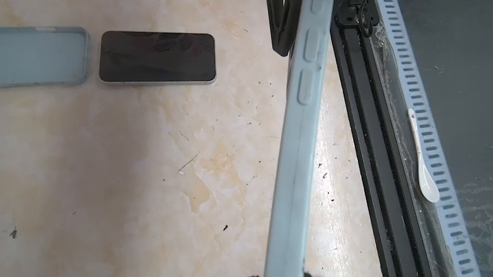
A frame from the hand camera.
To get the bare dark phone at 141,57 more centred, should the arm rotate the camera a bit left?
Yes.
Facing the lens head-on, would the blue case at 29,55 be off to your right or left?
Right.
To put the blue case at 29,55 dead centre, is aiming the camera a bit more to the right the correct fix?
No.
